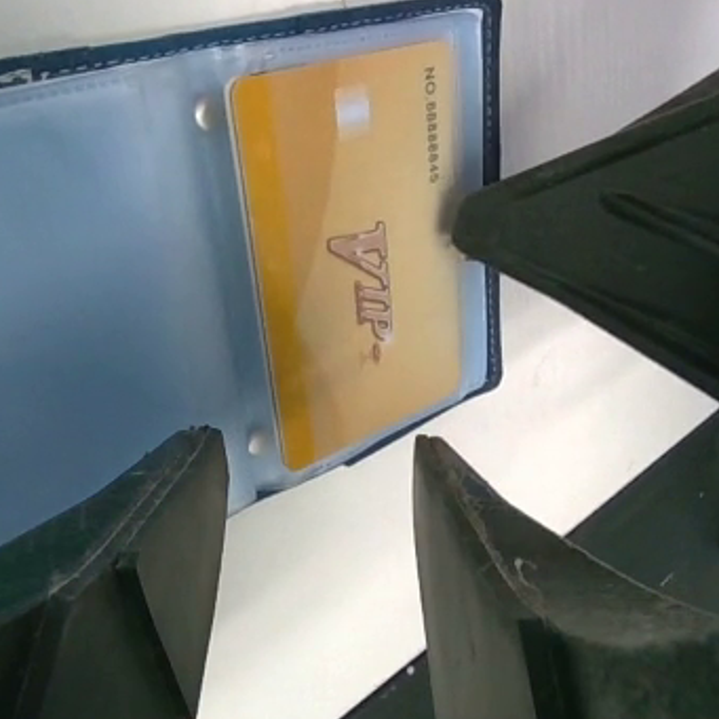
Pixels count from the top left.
* **length (the gold card):** 3.3 in
* **distant one of the gold card, the card holder:** The gold card
